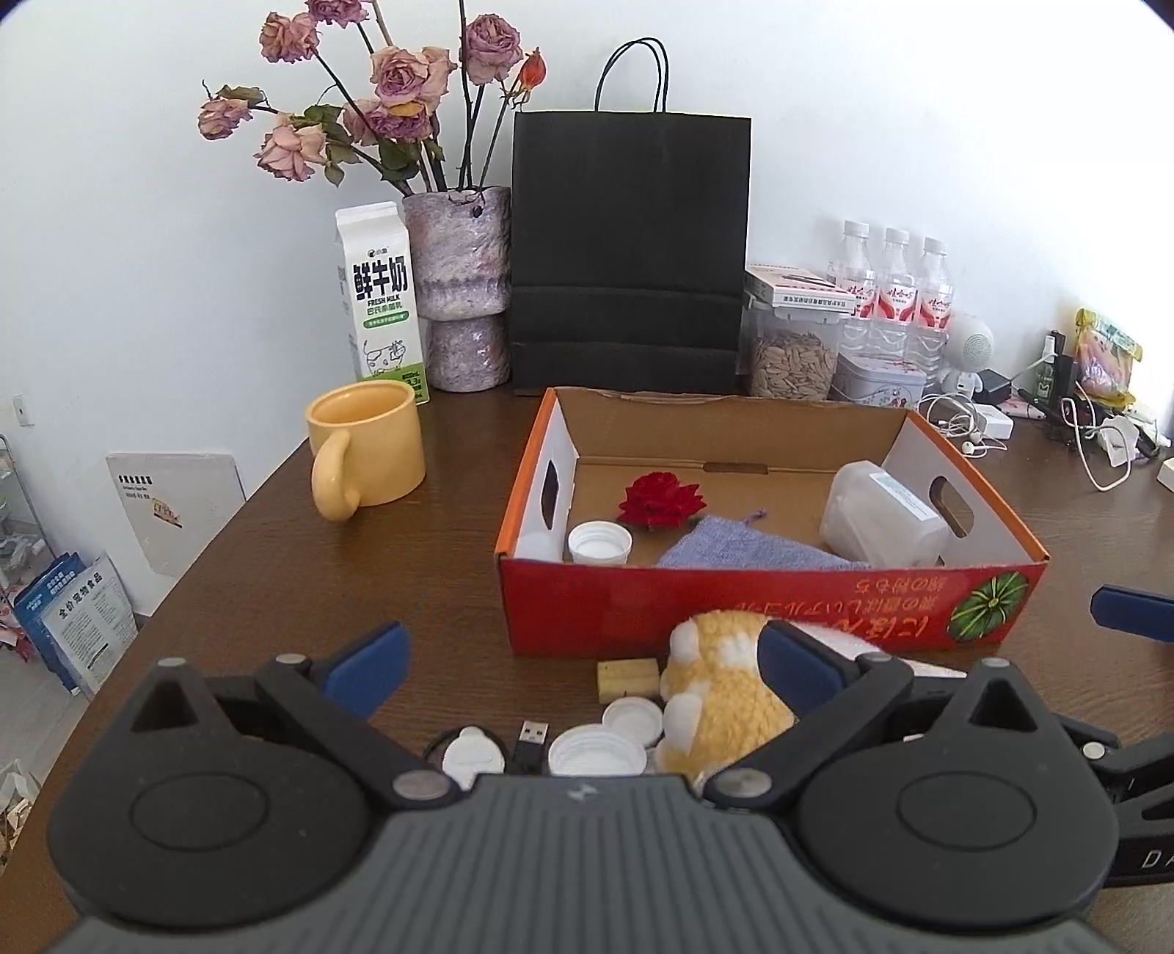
Measured horizontally, which is nearer the left border of the photo: the USB plug or the seed jar? -> The USB plug
If columns are counted from the image's right edge, is the seed jar's column number minus the white cap at x=600, y=541's negative or positive? -> Negative
Would it be accurate to say the lilac pouch is farther from the camera than the yellow-and-white plush toy? -> Yes
Starting at the white cap at x=600, y=541 in the picture, which horizontal direction leads away from the yellow mug, left or right? -> Right
Treating the image as a 2D array with row 0 at the bottom, is the USB plug in a higher-numbered row than the lilac pouch? -> No
Suppose the lens faces south horizontally: is the milk carton at x=382, y=301 more to the west or east of the image centre? -> East
